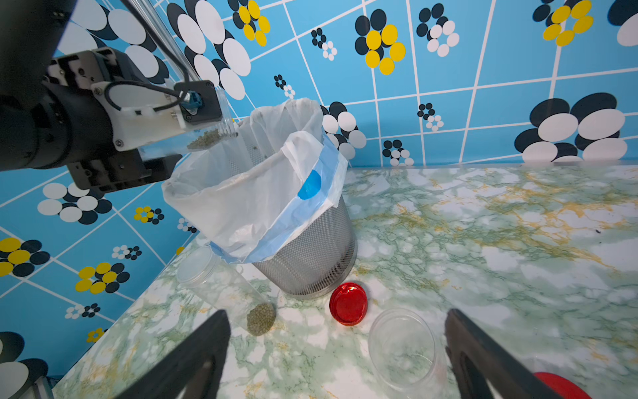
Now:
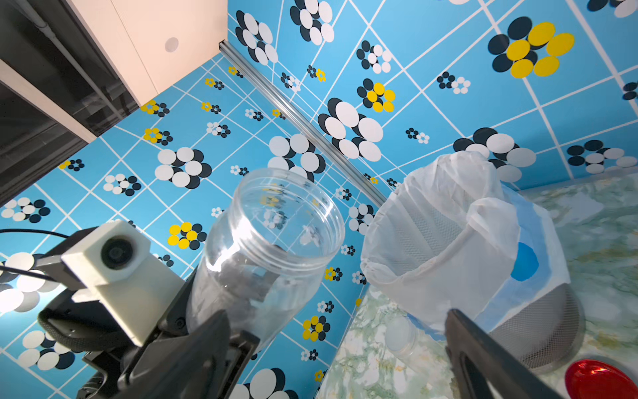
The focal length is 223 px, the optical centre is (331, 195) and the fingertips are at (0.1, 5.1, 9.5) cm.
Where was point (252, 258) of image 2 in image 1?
out of view
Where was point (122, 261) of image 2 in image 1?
out of view
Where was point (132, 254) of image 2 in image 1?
out of view
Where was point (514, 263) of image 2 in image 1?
[302, 184]
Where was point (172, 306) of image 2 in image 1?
out of view
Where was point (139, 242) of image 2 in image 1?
out of view
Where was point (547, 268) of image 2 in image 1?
[325, 193]
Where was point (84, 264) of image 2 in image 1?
out of view
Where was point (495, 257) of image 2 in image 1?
[292, 179]
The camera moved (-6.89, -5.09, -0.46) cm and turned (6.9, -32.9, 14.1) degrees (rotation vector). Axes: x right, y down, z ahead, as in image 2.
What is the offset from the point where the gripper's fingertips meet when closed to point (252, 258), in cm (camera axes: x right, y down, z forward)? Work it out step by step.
Match in image 1: out of view, so can't triangulate
Depth by eye ≈ 10.8 cm
Right of the camera ≈ -3.9 cm
Down from the camera ≈ 2.9 cm
From the fingertips = (right, down, depth) - fingertips = (-3.9, 2.9, 10.8) - (0.1, 5.1, 9.5) = (-4.0, -2.2, 1.3) cm
Is that point where the fingertips would close? no
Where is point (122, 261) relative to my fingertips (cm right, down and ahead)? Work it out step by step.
Match in image 1: out of view, so can't triangulate
Depth by eye ≈ 15.2 cm
Right of the camera ≈ -14.3 cm
Down from the camera ≈ 4.2 cm
From the fingertips = (right, down, depth) - fingertips = (-14.3, 4.2, 15.2) - (0.1, 5.1, 9.5) = (-14.4, -0.9, 5.7) cm
Is that point where the fingertips would close? no
